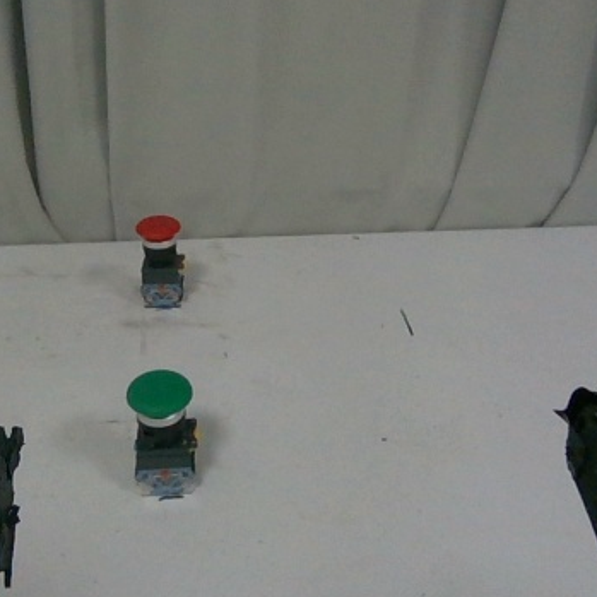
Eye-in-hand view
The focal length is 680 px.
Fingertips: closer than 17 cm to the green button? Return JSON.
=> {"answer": false}
